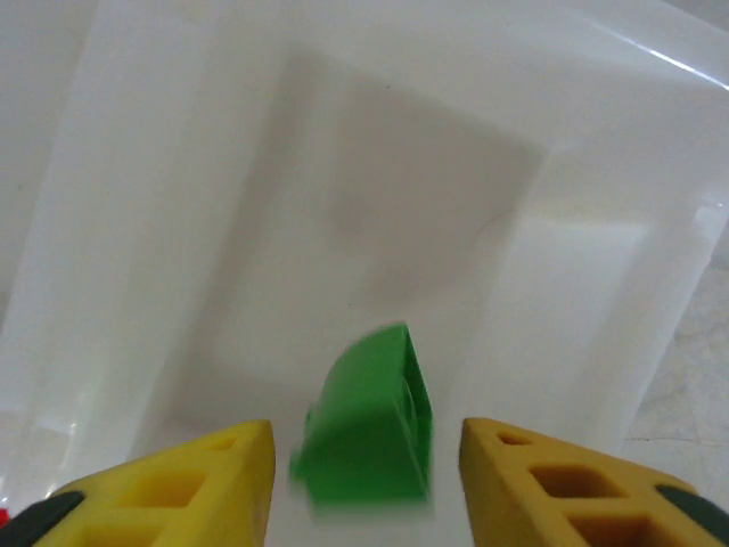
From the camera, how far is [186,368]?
16.9 centimetres

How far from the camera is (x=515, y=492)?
64 mm

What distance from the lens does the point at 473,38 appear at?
0.16 meters

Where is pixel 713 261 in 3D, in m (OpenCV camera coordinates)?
(0.143, -0.005, 0.178)

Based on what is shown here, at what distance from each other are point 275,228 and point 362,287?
0.04 meters

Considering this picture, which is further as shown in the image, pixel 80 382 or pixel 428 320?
pixel 428 320

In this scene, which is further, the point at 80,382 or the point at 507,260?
the point at 507,260

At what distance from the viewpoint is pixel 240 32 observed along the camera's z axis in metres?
0.15

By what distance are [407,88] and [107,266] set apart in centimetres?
11.7

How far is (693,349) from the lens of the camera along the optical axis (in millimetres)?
183

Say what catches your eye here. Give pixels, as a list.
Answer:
- green brick (370, 422)

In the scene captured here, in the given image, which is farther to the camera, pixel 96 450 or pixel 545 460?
pixel 96 450

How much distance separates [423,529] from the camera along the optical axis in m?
0.19

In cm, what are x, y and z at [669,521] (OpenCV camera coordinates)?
(3.9, 3.1, 5.5)

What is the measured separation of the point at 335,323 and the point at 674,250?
0.353ft

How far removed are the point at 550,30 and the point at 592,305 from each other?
0.346 feet

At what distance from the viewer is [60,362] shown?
3.42 inches

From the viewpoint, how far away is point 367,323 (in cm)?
16.8
